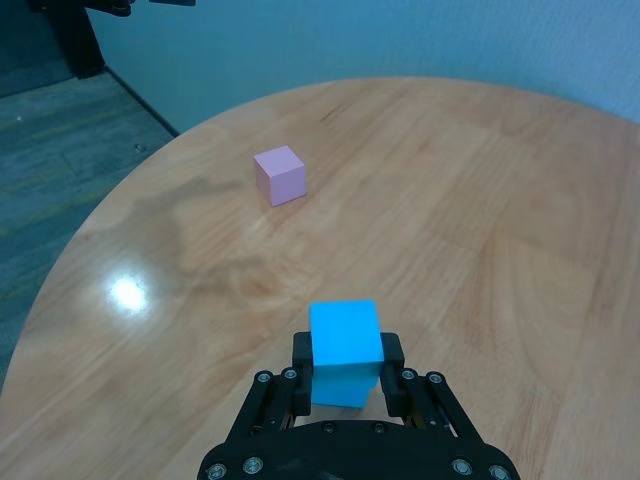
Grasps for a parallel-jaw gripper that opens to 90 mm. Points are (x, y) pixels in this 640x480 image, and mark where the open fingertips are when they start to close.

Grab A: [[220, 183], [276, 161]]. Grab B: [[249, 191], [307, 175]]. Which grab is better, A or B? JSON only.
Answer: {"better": "B", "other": "slips"}

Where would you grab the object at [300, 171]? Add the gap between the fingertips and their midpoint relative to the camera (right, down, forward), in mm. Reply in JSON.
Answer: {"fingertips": [[249, 194], [308, 174]], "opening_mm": 53, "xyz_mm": [-32, -47, 317]}

